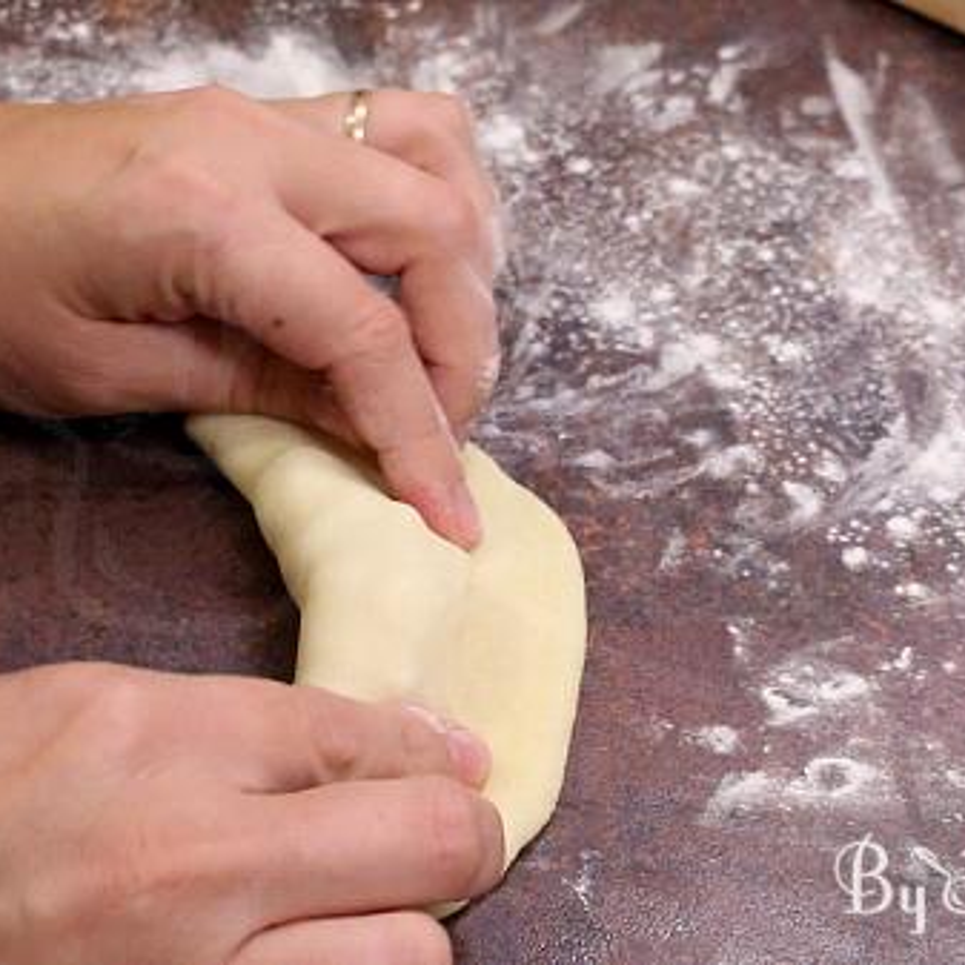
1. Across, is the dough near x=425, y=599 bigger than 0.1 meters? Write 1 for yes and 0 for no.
0
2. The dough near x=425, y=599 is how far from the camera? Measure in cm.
Around 68.6 centimeters.
